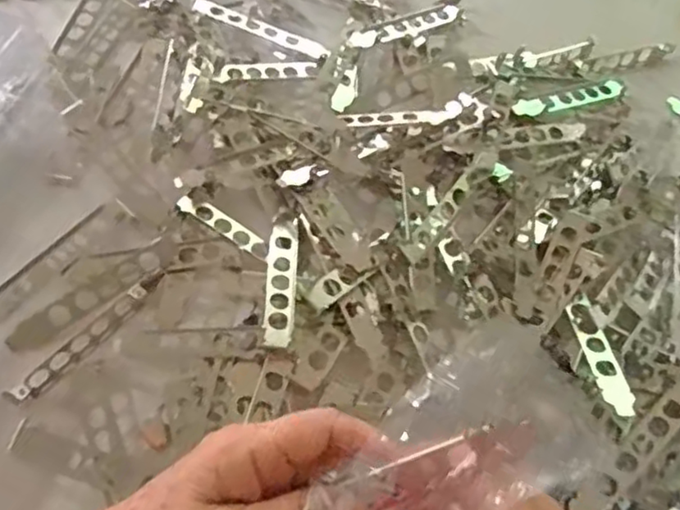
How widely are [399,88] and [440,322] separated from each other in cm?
21.0

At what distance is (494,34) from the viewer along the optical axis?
0.603 m

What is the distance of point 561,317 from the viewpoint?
446 mm

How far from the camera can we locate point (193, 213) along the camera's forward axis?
18.08 inches

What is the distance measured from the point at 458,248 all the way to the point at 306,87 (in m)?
0.195

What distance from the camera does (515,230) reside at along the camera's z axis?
0.466 metres

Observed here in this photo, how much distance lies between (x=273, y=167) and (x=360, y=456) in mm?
251

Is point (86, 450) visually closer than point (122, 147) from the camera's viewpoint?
Yes

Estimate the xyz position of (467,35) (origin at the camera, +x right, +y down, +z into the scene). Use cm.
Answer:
(11.7, -20.1, 59.1)

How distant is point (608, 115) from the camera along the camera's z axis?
55.1 cm

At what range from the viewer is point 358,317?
419mm

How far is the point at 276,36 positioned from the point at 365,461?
0.386 m

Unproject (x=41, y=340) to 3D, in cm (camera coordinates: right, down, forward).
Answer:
(-19.0, 5.5, 41.2)

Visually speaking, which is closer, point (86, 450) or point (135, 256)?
point (86, 450)

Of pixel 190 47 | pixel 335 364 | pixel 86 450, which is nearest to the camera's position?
pixel 86 450

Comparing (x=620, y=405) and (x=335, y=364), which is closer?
(x=620, y=405)

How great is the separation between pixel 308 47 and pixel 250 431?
0.371 metres

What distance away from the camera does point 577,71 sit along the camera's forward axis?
577mm

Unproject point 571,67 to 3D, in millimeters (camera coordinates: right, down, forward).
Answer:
(207, -168, 577)

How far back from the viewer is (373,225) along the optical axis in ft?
1.568

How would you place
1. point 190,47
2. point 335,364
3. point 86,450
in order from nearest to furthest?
point 86,450 → point 335,364 → point 190,47

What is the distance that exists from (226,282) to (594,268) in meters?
0.257

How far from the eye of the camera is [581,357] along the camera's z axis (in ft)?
1.353
